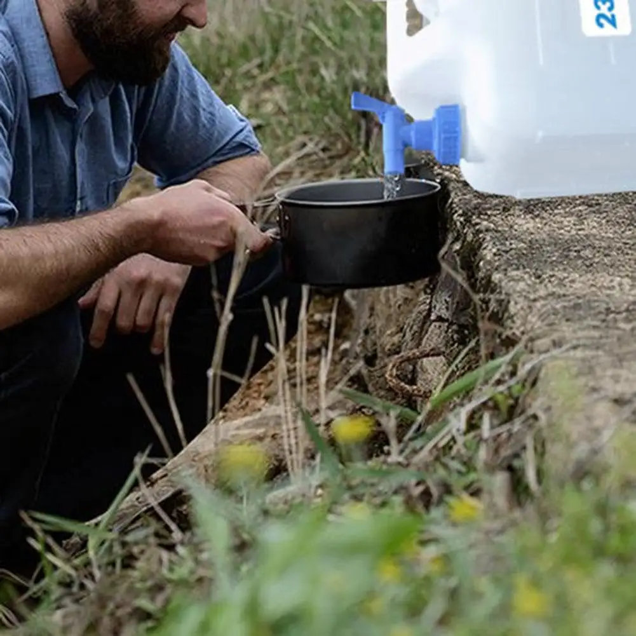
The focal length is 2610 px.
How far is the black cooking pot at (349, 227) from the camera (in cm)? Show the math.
Edges: (279, 233), (441, 233)
True span ≈ 15.8 cm
Apparent span = 441 - 279 = 162 px
Distance from the camera = focal length · true span / apparent span = 2610 · 15.8 / 162 = 254.6 cm
